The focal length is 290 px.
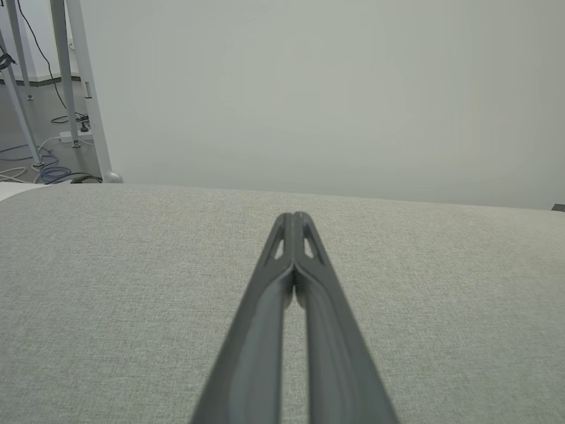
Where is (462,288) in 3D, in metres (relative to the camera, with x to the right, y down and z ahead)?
(0.194, 0.082, 0.306)

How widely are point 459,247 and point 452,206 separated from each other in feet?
0.525

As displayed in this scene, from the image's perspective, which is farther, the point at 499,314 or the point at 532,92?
the point at 532,92

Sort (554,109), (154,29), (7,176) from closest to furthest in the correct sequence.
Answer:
(154,29) → (554,109) → (7,176)

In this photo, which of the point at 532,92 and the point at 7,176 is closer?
the point at 532,92

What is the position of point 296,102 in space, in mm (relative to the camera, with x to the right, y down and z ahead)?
(31, -236, 607)

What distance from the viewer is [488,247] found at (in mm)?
378

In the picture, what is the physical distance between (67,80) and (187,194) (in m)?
1.279

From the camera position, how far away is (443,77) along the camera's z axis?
1.863 feet

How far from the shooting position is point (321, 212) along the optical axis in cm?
41.8

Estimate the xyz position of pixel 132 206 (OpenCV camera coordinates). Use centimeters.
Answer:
(-20.4, -0.7, 38.7)

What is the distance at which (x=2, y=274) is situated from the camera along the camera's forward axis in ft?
0.886

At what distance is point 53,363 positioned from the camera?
206 millimetres

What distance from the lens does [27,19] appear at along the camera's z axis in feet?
7.438

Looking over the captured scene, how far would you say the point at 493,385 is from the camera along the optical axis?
0.727ft

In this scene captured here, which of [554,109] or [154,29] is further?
[554,109]

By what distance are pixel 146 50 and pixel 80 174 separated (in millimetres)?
821

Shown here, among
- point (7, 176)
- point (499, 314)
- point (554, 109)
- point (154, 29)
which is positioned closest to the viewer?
point (499, 314)

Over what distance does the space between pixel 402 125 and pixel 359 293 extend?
47.6 centimetres

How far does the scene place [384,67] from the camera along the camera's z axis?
56.3cm

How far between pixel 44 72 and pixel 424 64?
331.7 cm

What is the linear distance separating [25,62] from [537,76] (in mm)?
3452

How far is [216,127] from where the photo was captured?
645 mm
